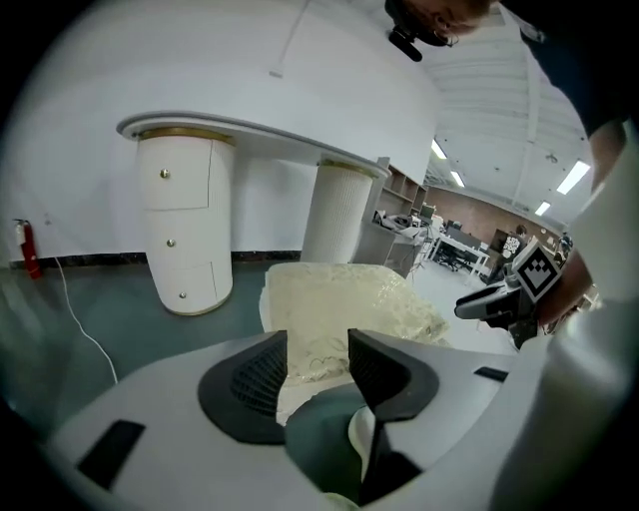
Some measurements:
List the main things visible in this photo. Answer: Table, chair, fire extinguisher, cable, gripper, person, shelves, ceiling lights
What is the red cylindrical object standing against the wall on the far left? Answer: A fire extinguisher
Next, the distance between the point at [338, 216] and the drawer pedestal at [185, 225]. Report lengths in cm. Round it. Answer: 61 cm
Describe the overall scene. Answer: A gripper's dark jaws are in the foreground of a large indoor room with white walls and a green floor. Beyond them, furniture stands near the wall, and a person leans in from the right. The far end of the room holds desks and clutter under bright ceiling lights.
